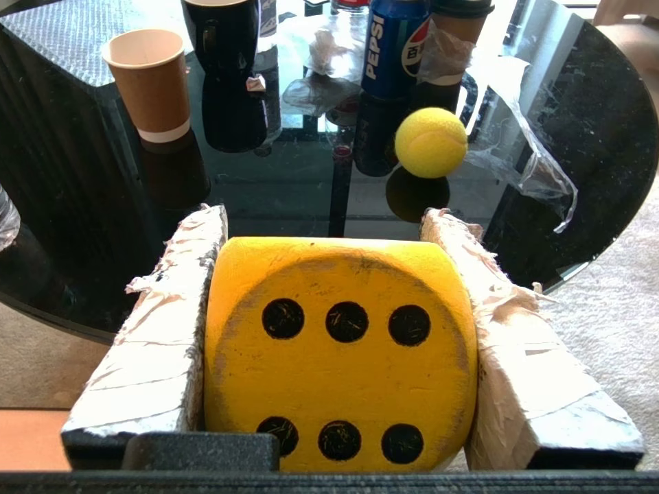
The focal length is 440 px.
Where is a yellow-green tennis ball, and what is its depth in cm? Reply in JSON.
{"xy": [431, 134], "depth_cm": 39.4}
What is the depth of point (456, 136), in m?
0.395
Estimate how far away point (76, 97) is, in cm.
53.6
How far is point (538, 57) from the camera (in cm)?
59.9
